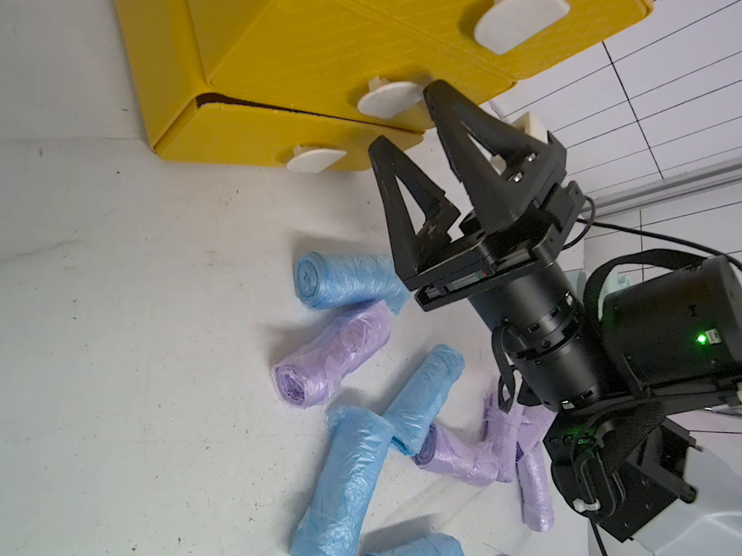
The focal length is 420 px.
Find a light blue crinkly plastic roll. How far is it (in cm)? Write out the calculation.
Pixel: (334, 519)
Edges: (316, 484), (369, 500)
Apparent size = √((369 − 316)² + (500 − 484)²) = 55 px
Actual size ≈ 4.1 cm
Distance from the camera = focal length × actual size ÷ apparent size = 420 × 4.1 ÷ 55 = 31.3 cm
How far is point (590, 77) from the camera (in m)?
0.56
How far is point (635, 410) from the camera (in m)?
0.26
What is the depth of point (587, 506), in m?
0.27
